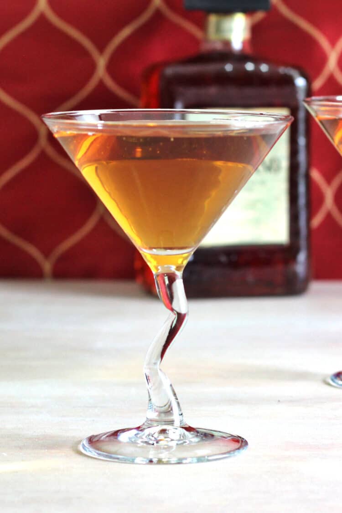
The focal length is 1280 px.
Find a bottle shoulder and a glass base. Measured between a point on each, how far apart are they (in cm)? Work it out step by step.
Bottle shoulder: pixel (227, 68), depth ~ 98.8 cm
Glass base: pixel (163, 444), depth ~ 59.0 cm
Gap in the image plane ~ 23.6 cm
Depth gap = 98.8 - 59.0 = 39.8 cm
Straight-line distance = sqrt(gap in the image plane**2 + depth gap**2) = sqrt(23.6**2 + 39.8**2) = 46.3 cm
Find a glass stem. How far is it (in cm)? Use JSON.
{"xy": [159, 348], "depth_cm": 60.8}
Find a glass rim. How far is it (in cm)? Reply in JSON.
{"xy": [137, 122], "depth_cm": 56.7}
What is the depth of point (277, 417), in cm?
64.3
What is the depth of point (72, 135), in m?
0.58
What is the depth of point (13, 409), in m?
0.66
